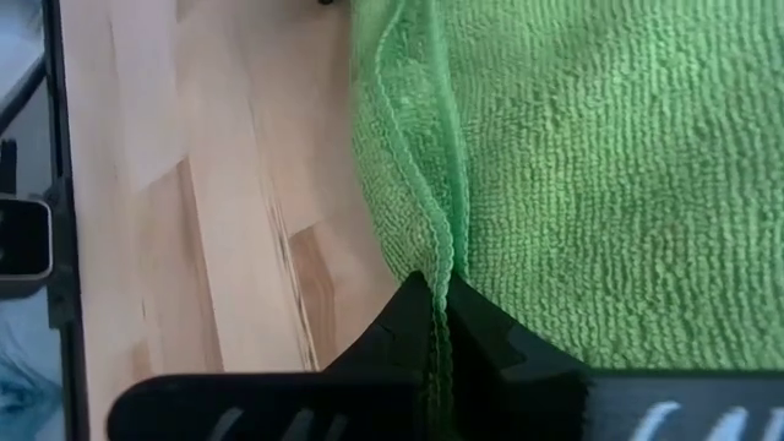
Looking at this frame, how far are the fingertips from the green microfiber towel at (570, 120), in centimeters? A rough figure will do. 5 cm.
